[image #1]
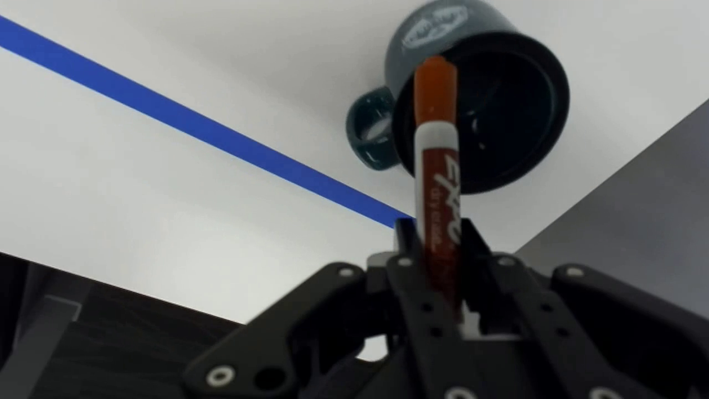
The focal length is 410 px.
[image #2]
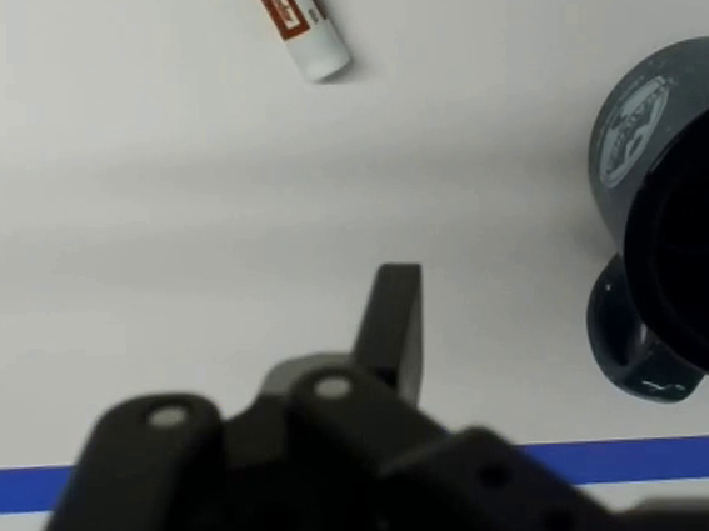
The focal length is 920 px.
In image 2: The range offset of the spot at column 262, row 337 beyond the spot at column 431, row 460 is thirty centimetres.
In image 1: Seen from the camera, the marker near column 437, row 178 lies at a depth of fifteen centimetres.
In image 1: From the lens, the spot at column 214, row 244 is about forty-three centimetres away.
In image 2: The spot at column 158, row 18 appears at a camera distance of thirty-four centimetres.
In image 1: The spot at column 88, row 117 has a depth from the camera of thirty-two centimetres.
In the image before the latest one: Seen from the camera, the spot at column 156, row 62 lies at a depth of thirty centimetres.
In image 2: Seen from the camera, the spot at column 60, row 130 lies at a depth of thirty-six centimetres.
